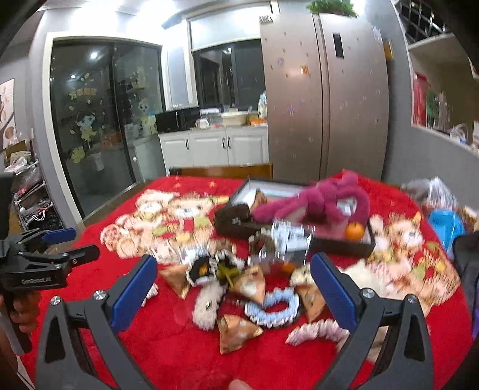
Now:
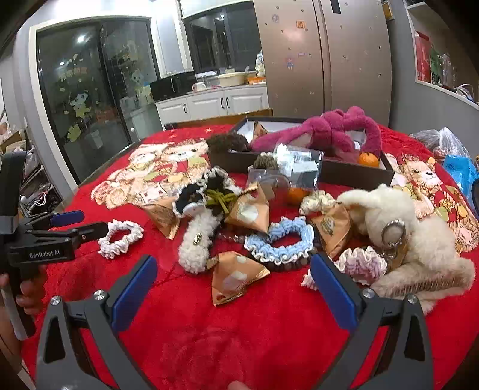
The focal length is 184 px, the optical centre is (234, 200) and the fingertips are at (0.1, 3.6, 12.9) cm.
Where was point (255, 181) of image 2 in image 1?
[256, 263]
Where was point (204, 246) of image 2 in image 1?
[213, 310]
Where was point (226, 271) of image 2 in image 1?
[232, 333]
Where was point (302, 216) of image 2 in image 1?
[291, 287]
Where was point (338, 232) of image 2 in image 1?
[317, 304]
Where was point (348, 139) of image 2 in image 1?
[338, 211]
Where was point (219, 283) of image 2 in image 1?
[226, 340]
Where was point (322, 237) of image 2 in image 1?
[304, 305]
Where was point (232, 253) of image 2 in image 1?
[236, 317]
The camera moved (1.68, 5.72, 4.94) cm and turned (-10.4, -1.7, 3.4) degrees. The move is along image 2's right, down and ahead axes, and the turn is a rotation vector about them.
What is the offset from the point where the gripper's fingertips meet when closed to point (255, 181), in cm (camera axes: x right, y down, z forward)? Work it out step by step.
In image 1: (256, 263)
Lens distortion: too large to triangulate
Depth by eye ≈ 18.8 cm
Right of the camera = (x − centre x) × depth / focal length = (255 − 234) × 18.8 / 184 = 2.1 cm
Down from the camera = (y − centre y) × depth / focal length = (181 − 200) × 18.8 / 184 = -1.9 cm
Offset = (right, down, depth) − fingertips = (2.1, -1.9, 18.8) − (0.1, 3.6, 12.9) = (2.0, -5.5, 5.9) cm
Would the fingertips close on that exact spot? no
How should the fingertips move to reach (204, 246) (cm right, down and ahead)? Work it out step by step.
In image 1: (213, 310)
Lens distortion: too large to triangulate
Depth by eye ≈ 17.6 cm
Right of the camera ≈ -3.0 cm
Down from the camera ≈ 4.5 cm
Offset = (right, down, depth) − fingertips = (-3.0, 4.5, 17.6) − (0.1, 3.6, 12.9) = (-3.1, 0.9, 4.7) cm
Would the fingertips close on that exact spot? no
